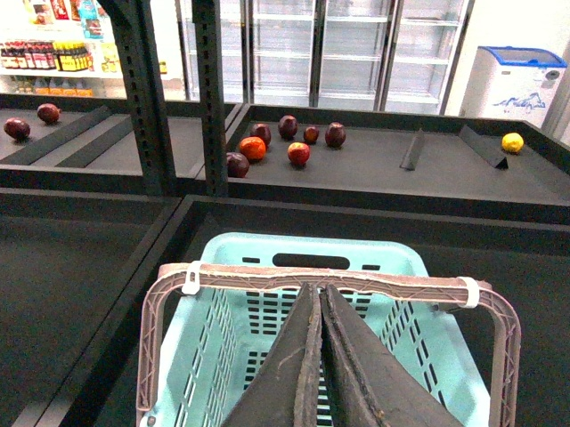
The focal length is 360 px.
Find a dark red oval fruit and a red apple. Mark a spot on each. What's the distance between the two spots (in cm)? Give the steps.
Dark red oval fruit: pixel (288, 126), depth ≈ 144.4 cm
Red apple: pixel (297, 151), depth ≈ 120.0 cm
Difference across the image ≈ 15.0 cm
Depth difference = 144.4 − 120.0 = 24.4 cm
Distance = √(difference across the image² + depth difference²) = √(15.0² + 24.4²) = 28.6 cm
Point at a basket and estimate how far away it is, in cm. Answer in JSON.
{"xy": [223, 331], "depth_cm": 46.5}
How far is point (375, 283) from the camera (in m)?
0.254
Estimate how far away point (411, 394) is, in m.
0.060
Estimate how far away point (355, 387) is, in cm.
6.5
